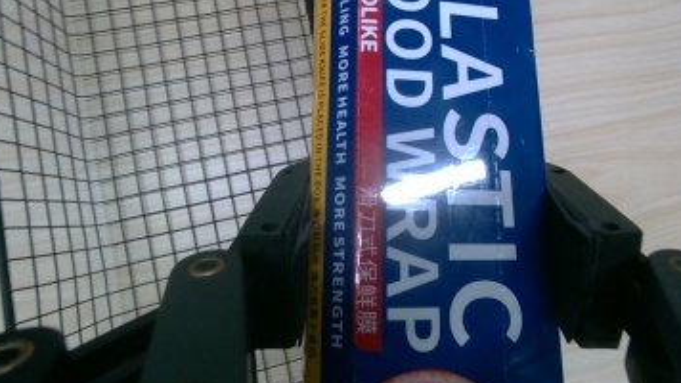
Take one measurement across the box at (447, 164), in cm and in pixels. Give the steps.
Physical size ~ 4.9 cm
Opposite edges: (312, 164), (542, 164)
Size in pixels = 542 - 312 = 230 px
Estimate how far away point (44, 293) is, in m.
0.233
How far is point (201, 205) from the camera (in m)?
0.249
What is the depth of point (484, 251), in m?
0.084
